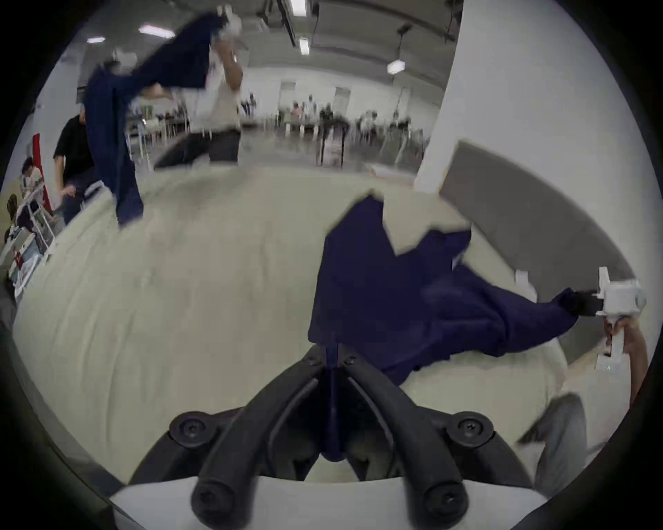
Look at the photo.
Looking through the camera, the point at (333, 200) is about 0.646 m away.
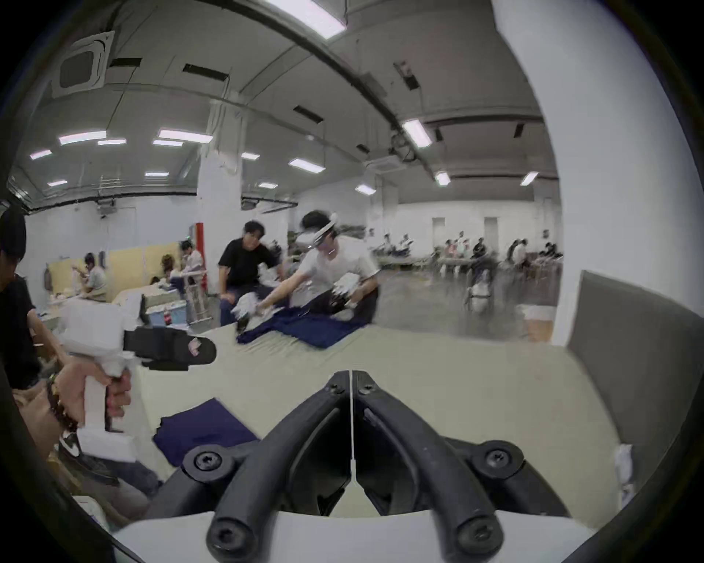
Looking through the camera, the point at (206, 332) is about 1.080 m away.
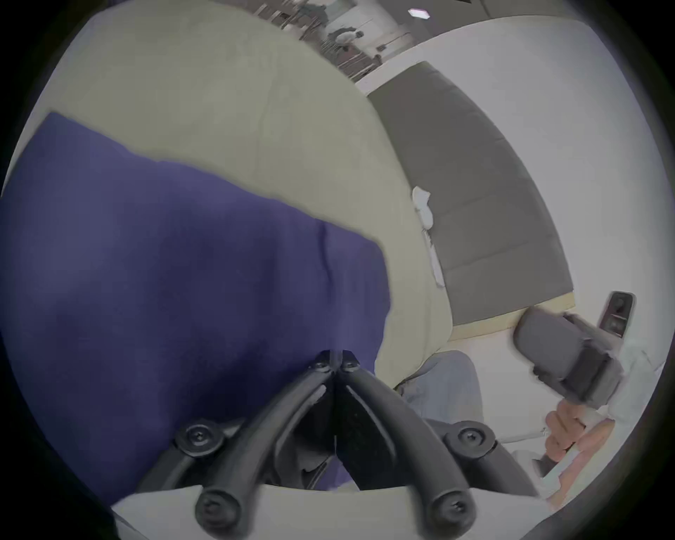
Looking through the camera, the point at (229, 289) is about 0.113 m away.
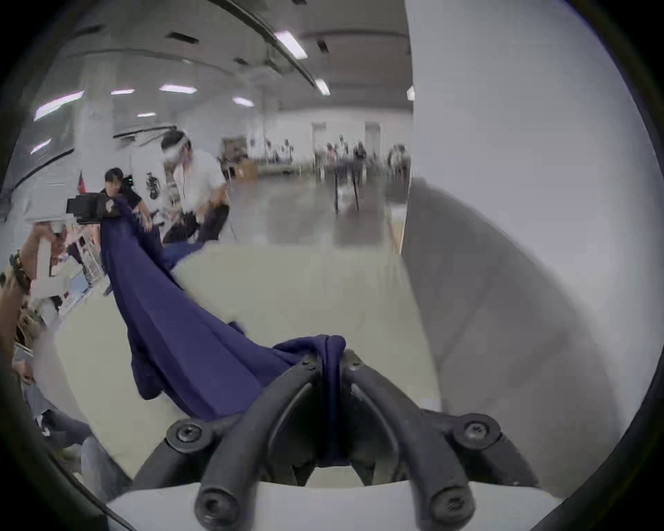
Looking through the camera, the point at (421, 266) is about 0.658 m away.
